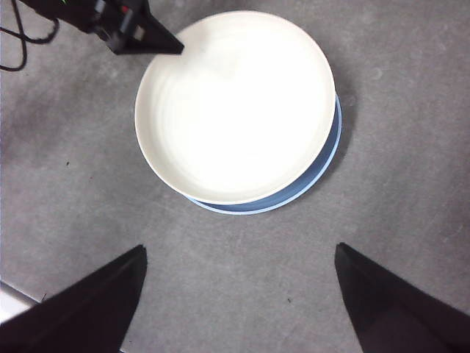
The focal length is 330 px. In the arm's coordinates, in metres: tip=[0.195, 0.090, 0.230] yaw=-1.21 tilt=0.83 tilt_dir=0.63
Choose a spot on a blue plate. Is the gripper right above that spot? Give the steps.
Blue plate: at (323, 158)
Where the gripper would land: (301, 298)
Offset right in the image ≈ 0.032 m
Offset up in the image ≈ 0.128 m
Image right, in the arm's axes = (cos(yaw), sin(yaw)) = (cos(-1.21), sin(-1.21)) = (0.353, -0.936)
Image up, in the arm's axes = (-sin(yaw), cos(yaw)) = (0.936, 0.353)
Move = offset right × image right + offset up × image up = 0.032 × (0.353, -0.936) + 0.128 × (0.936, 0.353) = (0.131, 0.015) m
Goal = tip + move = (0.195, 0.090) + (0.131, 0.015) = (0.326, 0.105) m
Distance to move = √(0.131² + 0.015²) = 0.132 m
Lined up (within 0.02 m)? 0.132 ≥ 0.02, so no
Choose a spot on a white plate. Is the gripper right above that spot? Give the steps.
White plate: at (236, 103)
Where the gripper would land: (301, 298)
Offset right in the image ≈ -0.055 m
Offset up in the image ≈ 0.200 m
Image right, in the arm's axes = (cos(yaw), sin(yaw)) = (cos(-1.21), sin(-1.21)) = (0.353, -0.936)
Image up, in the arm's axes = (-sin(yaw), cos(yaw)) = (0.936, 0.353)
Move = offset right × image right + offset up × image up = -0.055 × (0.353, -0.936) + 0.200 × (0.936, 0.353) = (0.168, 0.122) m
Goal = tip + move = (0.195, 0.090) + (0.168, 0.122) = (0.363, 0.212) m
Distance to move = √(0.168² + 0.122²) = 0.208 m
Lined up (within 0.02 m)? 0.208 ≥ 0.02, so no
